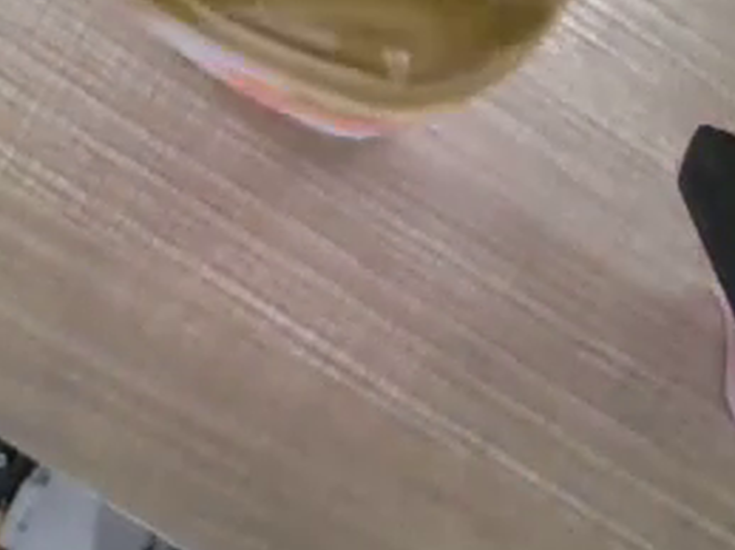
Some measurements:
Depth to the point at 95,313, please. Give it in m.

0.234

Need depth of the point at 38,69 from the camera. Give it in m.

0.225

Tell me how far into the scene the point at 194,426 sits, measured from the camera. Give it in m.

0.240

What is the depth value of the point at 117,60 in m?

0.227

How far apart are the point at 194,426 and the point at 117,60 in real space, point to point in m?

0.096

